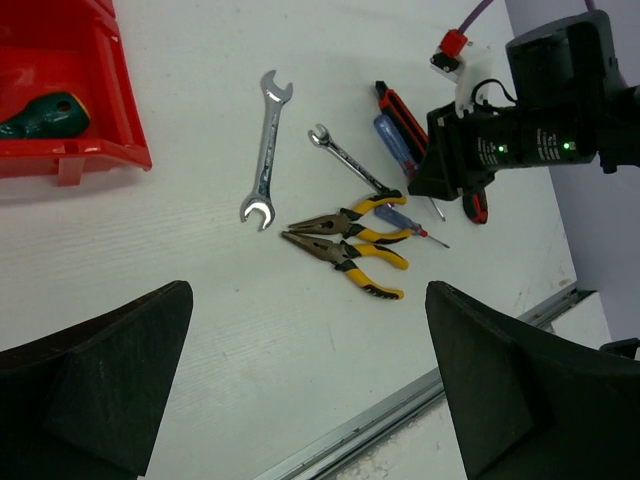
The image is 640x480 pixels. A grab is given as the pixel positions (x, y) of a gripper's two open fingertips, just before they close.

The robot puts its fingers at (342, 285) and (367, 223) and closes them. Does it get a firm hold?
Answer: Yes

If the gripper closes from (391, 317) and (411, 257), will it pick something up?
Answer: No

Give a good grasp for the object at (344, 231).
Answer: [[340, 202], [373, 266]]

